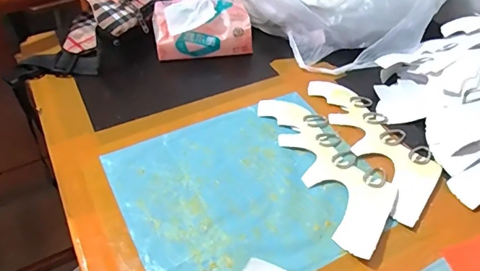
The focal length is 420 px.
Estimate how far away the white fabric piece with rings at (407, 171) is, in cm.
46.5
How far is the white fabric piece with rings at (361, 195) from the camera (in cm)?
44.2
